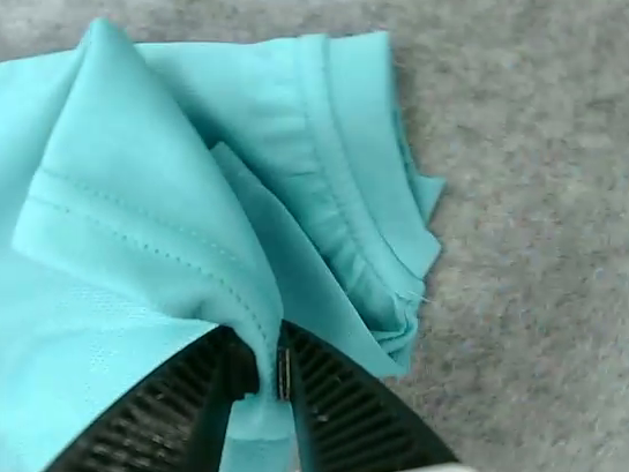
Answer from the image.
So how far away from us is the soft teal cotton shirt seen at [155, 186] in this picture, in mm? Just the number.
132
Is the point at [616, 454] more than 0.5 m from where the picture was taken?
No.
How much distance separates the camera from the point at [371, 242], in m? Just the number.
0.17
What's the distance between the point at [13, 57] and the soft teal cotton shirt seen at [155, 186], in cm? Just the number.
7
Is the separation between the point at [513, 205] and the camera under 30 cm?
Yes.
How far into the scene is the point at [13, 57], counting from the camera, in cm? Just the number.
16
